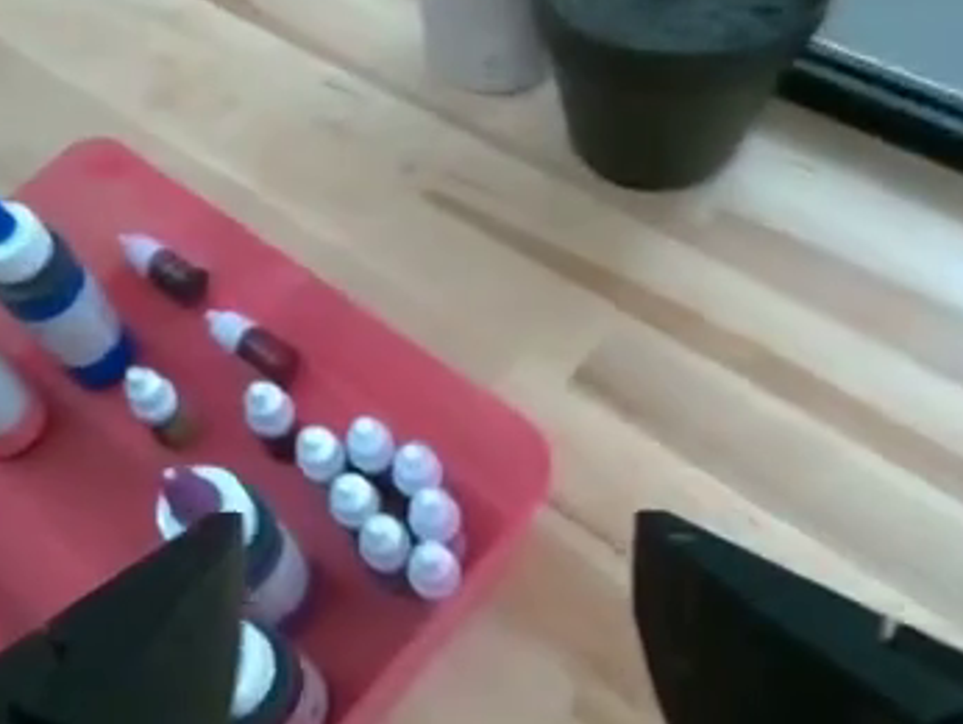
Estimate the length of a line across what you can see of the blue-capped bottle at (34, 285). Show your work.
Actual span: about 3.3 cm
Edge pixels: (9, 310), (71, 251)
Span in the image = sqrt((71 - 9)^2 + (310 - 251)^2) = 86 px
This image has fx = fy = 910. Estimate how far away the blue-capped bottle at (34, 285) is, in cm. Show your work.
Distance from the camera = focal length * actual span / span in the image = 910 * 3.3 / 86 = 34.9 cm
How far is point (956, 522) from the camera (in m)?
0.33
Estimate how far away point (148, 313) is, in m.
0.42
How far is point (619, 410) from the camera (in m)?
0.37
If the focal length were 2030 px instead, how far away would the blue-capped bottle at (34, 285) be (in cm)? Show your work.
Distance from the camera = focal length * actual span / span in the image = 2030 * 3.3 / 86 = 77.9 cm
